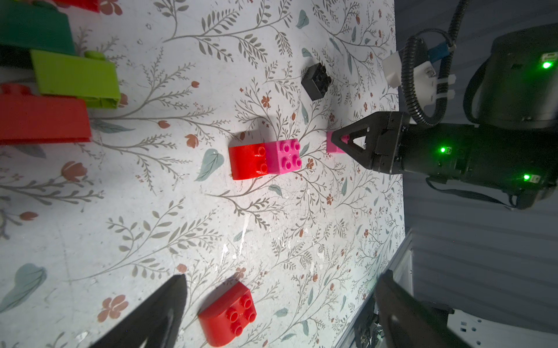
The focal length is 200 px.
Teleop check — nudging the hand 9.2 cm forward, would it still be short of the rounded red brick at (230, 314)? Answer yes or no.
No
teleop check: sideways distance from claw to the rounded red brick at (230, 314)? Tell me briefly.
Just about 4.4 cm to the left.
by how far is the rounded red brick at (230, 314) above or below the gripper axis in the wrist cam image
Answer in a sentence.
Jog 10.1 cm down.
